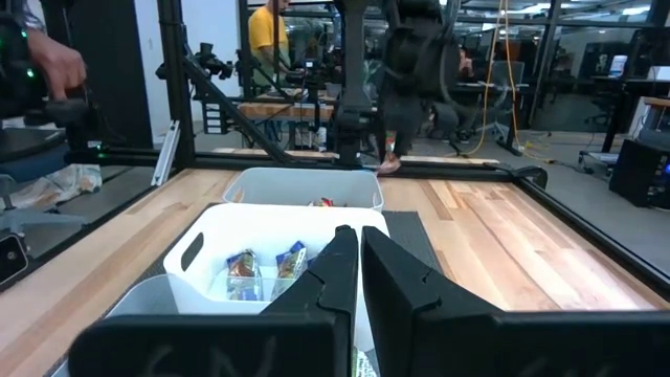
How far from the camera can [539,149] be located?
4.293 metres

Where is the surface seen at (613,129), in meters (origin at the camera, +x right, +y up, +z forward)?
(2.767, 0.588, 3.340)

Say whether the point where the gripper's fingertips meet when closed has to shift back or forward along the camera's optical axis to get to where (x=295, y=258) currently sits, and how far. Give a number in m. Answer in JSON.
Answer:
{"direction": "forward", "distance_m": 0.276}

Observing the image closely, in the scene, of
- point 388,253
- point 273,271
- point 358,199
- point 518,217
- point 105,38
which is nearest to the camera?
point 388,253

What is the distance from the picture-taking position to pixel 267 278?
38.4 centimetres

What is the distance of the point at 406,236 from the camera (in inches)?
19.71

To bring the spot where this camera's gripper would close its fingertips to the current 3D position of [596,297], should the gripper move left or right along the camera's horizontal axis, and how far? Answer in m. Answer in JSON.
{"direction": "right", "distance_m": 0.283}

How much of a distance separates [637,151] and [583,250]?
321.0 centimetres

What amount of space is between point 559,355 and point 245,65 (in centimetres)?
203.8

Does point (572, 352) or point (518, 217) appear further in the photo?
point (518, 217)

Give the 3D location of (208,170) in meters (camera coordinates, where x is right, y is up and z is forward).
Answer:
(-0.280, 0.041, 0.756)

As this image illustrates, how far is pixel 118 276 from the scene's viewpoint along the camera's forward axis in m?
0.386

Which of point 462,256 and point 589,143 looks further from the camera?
point 589,143

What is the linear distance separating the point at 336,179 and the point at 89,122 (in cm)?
60.9

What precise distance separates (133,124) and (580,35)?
4.857 m

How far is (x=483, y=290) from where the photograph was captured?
1.269ft

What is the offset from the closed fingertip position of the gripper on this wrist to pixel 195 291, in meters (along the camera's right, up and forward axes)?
(-0.119, -0.062, 0.155)

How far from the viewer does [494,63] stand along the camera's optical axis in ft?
12.856

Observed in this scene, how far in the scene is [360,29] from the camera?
640 millimetres

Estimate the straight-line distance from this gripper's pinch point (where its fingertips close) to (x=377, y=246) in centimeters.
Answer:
2.0

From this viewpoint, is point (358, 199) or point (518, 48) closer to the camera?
point (358, 199)

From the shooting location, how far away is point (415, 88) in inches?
17.91

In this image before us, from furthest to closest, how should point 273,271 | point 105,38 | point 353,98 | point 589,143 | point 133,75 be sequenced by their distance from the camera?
1. point 589,143
2. point 133,75
3. point 105,38
4. point 353,98
5. point 273,271

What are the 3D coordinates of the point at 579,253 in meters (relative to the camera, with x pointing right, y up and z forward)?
(0.339, -0.090, 0.468)

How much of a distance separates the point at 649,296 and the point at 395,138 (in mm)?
368

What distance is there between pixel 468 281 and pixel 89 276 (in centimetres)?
43.9

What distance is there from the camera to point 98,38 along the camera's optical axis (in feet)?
8.926
